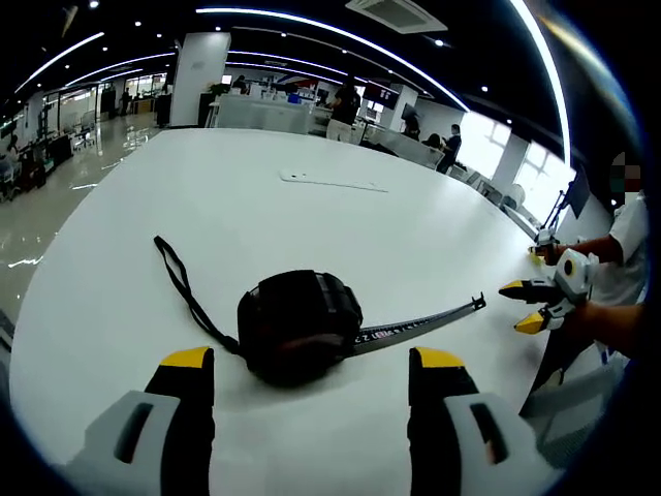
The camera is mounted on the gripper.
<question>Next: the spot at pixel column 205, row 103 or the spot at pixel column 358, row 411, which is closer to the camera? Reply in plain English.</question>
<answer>Of the spot at pixel column 358, row 411 and the spot at pixel column 205, row 103, the one nearer the lens is the spot at pixel column 358, row 411.</answer>
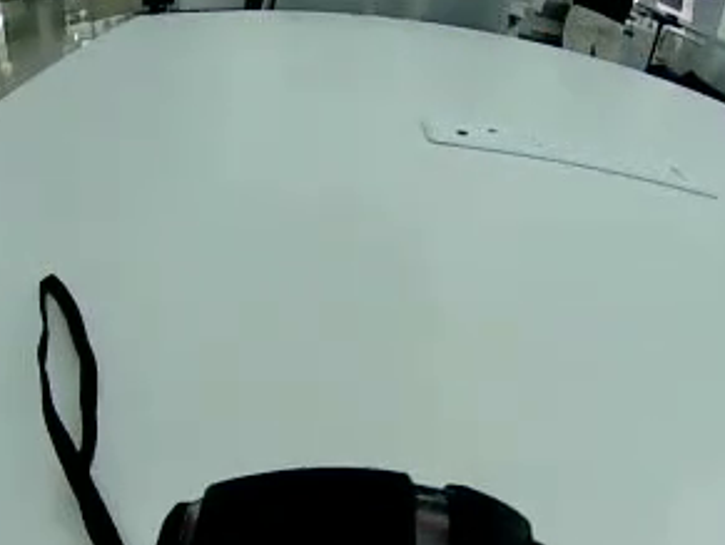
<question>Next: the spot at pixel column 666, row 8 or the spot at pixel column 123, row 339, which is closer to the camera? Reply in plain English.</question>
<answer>Of the spot at pixel column 123, row 339 and the spot at pixel column 666, row 8, the one nearer the lens is the spot at pixel column 123, row 339.</answer>
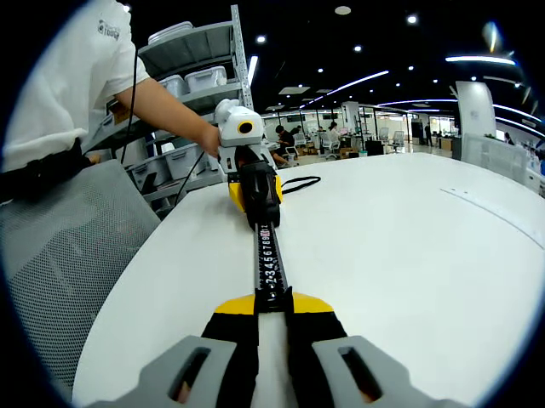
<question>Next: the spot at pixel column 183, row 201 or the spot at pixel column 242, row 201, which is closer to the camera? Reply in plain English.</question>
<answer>Of the spot at pixel column 242, row 201 and the spot at pixel column 183, row 201, the one nearer the lens is the spot at pixel column 242, row 201.</answer>
